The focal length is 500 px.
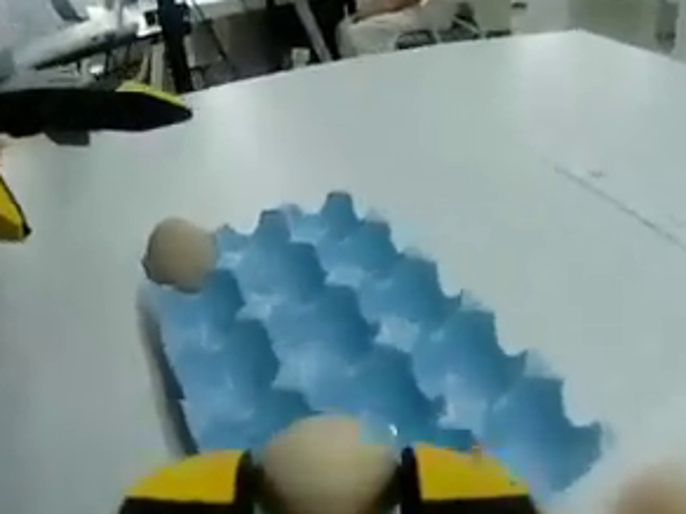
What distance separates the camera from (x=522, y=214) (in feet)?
1.156

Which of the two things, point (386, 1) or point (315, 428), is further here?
point (386, 1)

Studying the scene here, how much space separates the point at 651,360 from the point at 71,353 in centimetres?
33.2

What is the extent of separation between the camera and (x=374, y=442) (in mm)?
111

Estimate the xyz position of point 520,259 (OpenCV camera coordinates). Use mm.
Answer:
(116, 3, 309)

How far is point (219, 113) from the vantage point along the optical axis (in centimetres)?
57.6

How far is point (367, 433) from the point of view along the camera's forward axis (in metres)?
0.114

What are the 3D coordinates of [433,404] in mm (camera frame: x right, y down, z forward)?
(36, 60, 191)

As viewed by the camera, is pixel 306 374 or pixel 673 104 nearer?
pixel 306 374

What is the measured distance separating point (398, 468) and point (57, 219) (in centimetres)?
40.0

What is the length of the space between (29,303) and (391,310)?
250mm

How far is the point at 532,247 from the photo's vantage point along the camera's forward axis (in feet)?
1.045

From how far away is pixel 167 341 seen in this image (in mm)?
219

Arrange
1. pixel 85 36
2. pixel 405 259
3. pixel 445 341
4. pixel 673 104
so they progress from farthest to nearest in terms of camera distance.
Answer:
1. pixel 85 36
2. pixel 673 104
3. pixel 405 259
4. pixel 445 341

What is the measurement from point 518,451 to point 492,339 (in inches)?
2.28

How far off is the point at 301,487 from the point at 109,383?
187 mm

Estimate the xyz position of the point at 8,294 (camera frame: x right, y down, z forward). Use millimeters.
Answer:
(-250, 33, 308)

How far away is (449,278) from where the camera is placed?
11.80 inches

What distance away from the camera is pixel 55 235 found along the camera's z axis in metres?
0.370

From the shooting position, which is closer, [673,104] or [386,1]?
[673,104]

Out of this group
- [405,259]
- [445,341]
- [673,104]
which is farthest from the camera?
[673,104]

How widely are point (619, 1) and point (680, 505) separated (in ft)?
11.135

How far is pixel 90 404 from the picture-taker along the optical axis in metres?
0.230
